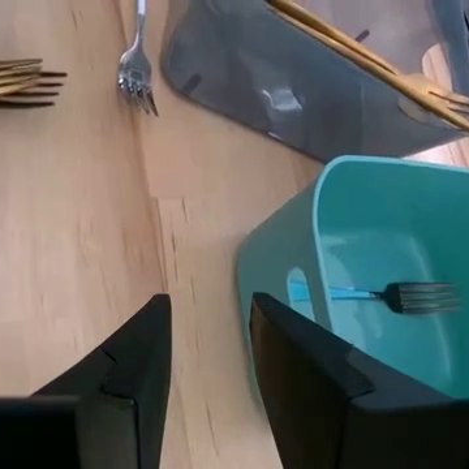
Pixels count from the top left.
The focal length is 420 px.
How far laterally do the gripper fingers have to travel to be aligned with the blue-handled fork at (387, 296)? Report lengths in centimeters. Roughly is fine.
14 right
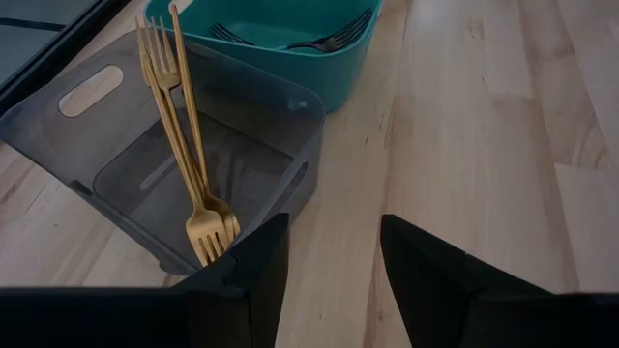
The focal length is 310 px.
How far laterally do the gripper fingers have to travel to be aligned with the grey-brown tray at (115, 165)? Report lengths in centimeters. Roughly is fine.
18 left
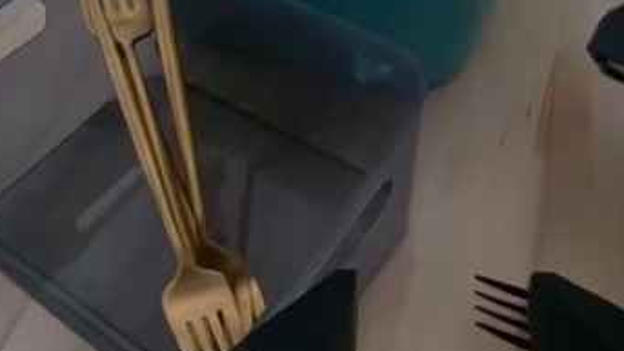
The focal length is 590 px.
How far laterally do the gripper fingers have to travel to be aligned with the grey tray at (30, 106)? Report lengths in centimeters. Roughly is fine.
18 left
